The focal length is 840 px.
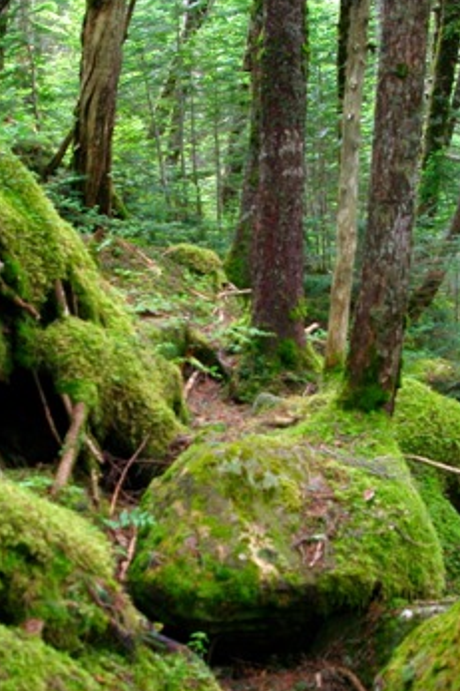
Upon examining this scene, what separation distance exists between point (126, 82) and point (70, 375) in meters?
12.4

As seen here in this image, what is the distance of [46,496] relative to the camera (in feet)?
17.5

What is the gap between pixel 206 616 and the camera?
5187mm

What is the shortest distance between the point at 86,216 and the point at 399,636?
7.67 metres

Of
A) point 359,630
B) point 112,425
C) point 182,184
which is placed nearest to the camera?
point 359,630

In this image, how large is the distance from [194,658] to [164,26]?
1510 cm

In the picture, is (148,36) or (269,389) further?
(148,36)

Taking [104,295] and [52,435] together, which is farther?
[104,295]

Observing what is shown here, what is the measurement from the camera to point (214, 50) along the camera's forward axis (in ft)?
56.7

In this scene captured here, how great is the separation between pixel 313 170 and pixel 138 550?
46.0ft

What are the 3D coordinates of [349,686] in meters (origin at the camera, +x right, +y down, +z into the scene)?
(0.78, 2.21, 5.28)

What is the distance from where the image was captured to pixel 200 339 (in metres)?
10.1

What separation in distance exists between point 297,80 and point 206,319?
10.2ft

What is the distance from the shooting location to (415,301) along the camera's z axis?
15.9 meters

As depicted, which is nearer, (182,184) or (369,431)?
(369,431)

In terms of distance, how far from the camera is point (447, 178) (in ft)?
60.2

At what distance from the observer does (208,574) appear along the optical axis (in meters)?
5.29

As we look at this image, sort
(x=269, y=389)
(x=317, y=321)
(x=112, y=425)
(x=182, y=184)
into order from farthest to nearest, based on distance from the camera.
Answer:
(x=182, y=184) → (x=317, y=321) → (x=269, y=389) → (x=112, y=425)

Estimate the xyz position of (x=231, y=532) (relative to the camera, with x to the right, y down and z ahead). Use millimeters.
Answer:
(14, 1265, 5562)

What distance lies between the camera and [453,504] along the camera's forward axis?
24.8 feet

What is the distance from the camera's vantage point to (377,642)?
5404mm

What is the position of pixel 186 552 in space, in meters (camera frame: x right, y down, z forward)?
(-0.29, 1.37, 5.41)

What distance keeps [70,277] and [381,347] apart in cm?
265
